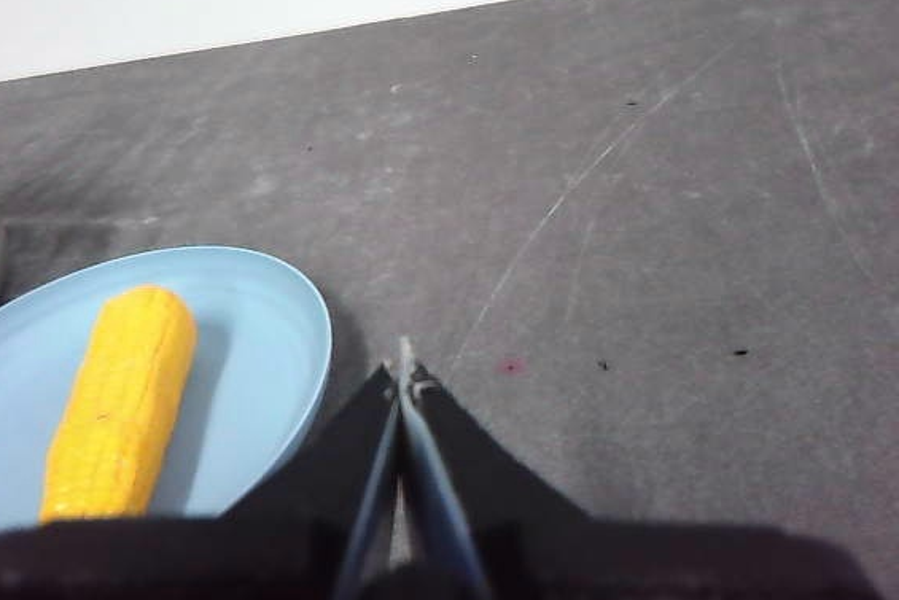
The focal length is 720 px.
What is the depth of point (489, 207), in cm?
40.5
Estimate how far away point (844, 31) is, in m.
0.511
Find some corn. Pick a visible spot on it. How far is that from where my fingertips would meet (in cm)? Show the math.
Where the fingertips would meet: at (401, 379), depth ≈ 13.4 cm
Corn: at (105, 457), depth ≈ 24.7 cm
Forward = object depth − fingertip depth = 24.7 − 13.4 = 11.3 cm
Right of the fingertips ≈ -10.1 cm
Down from the fingertips ≈ 4.8 cm
Straight-line distance = √(forward² + right² + down²) = √(11.3² + (-10.1)² + 4.8²) = 15.9 cm
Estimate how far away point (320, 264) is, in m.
0.388
